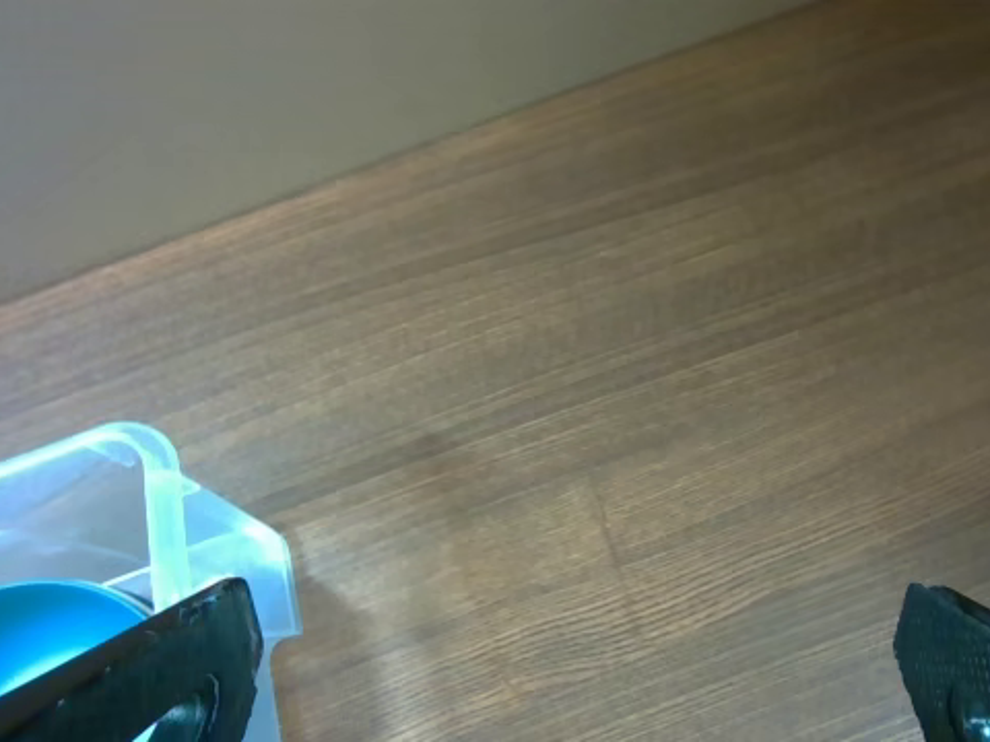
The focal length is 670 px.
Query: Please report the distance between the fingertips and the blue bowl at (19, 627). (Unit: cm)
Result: 38.3
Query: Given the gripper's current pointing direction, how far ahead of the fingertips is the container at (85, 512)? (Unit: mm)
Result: 186
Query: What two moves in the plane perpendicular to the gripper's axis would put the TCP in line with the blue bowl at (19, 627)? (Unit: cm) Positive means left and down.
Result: (28.8, 18.4)
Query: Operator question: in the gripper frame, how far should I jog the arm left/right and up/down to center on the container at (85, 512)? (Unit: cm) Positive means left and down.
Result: (24.4, 12.3)
